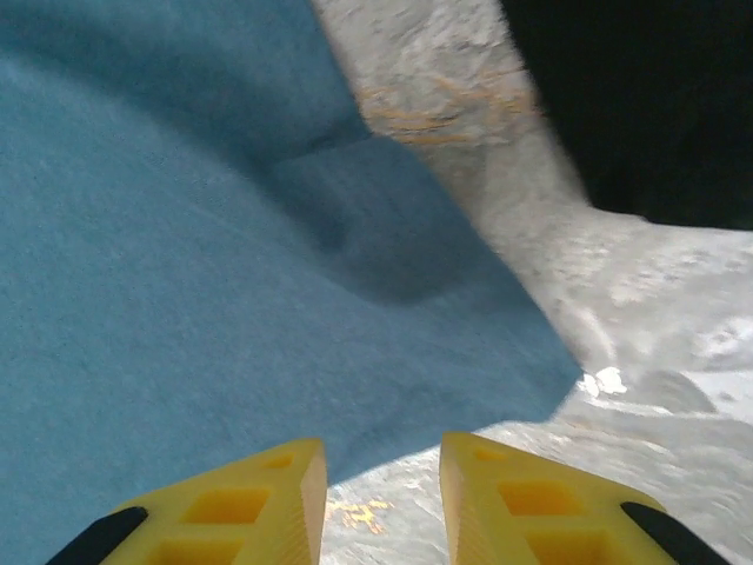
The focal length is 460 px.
### I'm aiming for the blue t-shirt located at (178, 260): left or right from here?
Left

### Find the gripper displacement, left-right and up-down in the camera view, that aligns it with the black t-shirt located at (647, 95).
70 mm to the right / 65 mm up

### in gripper-cam coordinates, is the blue t-shirt located at (178, 260) an up move or a down move?
Up

